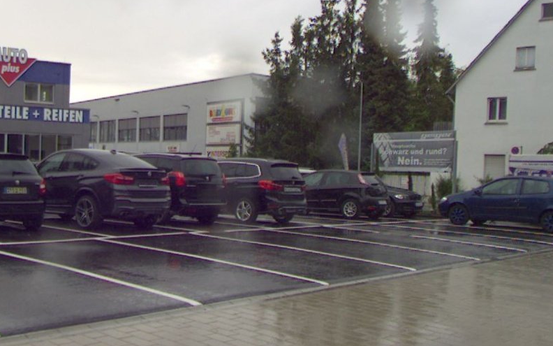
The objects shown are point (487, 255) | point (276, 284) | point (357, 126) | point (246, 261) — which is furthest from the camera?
point (357, 126)

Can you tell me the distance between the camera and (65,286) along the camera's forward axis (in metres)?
7.25

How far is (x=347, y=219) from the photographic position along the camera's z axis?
20247 mm

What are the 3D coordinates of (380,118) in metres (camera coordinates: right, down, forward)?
(6.68, -3.49, 49.34)

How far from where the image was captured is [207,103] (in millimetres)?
75571

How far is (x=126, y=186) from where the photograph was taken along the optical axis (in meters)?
13.5

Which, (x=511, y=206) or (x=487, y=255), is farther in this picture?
(x=511, y=206)

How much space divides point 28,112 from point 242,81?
93.9ft

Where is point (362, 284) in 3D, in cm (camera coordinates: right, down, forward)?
(105, 136, 929)

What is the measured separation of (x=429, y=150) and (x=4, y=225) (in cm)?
1677

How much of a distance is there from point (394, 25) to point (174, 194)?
37.5 meters

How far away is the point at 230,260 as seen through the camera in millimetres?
10224

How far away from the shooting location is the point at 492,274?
1134 centimetres

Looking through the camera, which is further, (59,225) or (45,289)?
(59,225)

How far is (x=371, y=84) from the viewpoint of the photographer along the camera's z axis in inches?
1960

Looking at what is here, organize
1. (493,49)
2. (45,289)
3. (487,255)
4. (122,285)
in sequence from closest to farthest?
1. (45,289)
2. (122,285)
3. (487,255)
4. (493,49)

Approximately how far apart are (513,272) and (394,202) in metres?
12.3

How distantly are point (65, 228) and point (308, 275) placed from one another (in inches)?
220

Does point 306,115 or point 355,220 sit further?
point 306,115

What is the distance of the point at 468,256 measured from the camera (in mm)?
13165

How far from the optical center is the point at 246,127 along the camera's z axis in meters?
69.9

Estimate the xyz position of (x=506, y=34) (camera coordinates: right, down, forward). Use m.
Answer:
(12.62, -7.53, 43.30)

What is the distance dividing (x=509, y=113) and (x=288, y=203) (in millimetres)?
29062
